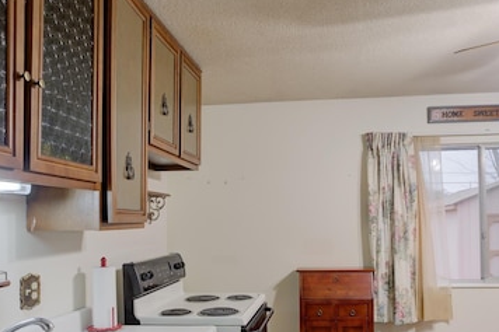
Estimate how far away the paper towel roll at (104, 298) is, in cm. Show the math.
Edge pixels: (104, 256), (104, 331)
Physical size ≈ 35.1 cm
Size in the image = 331 - 256 = 75 px
Focal length ≈ 460 px
Distance = focal length × physical size / size in the image = 460 × 35.1 / 75 = 215.3 cm
